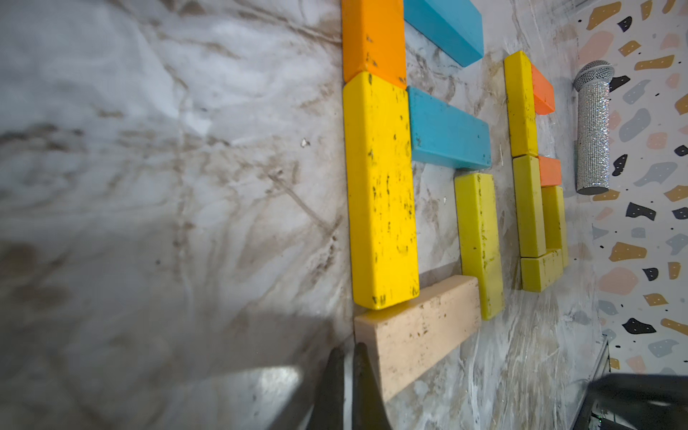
1. Calculate the distance from point (461, 218) to point (536, 366). (Unit: centimetres) Round it. Say it as you would aloud.
twenty centimetres
2. Now find how far point (94, 313) is from point (618, 289). (Unit: centimetres) Round it. Say it as you would aloud.
eighty-three centimetres
3. Point (94, 313) — depth, in centimetres? Round it. Say it as you would aloud.
six centimetres
4. camera to point (496, 306) distance pls
(Unit: centimetres) Round it. Say it as you would aloud.
sixteen centimetres
5. Quick one: point (191, 372) nearer the lens than point (618, 289)?
yes
6. Of the two, point (461, 218) and point (536, 366), which one is farther back?
point (536, 366)
7. Roughly how far is point (191, 372) from point (404, 384) in the actual scene, in centimetres? Round it. Say it as you would aloud.
eight centimetres
